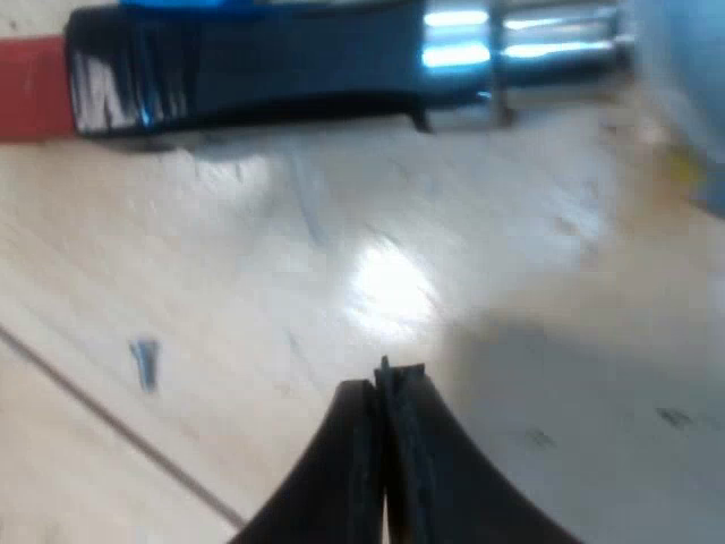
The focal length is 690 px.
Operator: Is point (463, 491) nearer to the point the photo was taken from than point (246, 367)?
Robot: Yes
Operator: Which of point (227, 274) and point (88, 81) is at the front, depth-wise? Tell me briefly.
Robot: Point (88, 81) is nearer the lens.
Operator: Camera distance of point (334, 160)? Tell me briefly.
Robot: Looks like 14.8 centimetres.
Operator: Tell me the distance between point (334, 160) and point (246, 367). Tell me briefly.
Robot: ~5.3 centimetres
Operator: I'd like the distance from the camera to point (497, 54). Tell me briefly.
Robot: The depth is 11.3 centimetres.
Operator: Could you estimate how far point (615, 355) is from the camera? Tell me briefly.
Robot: Maybe 13.4 centimetres.
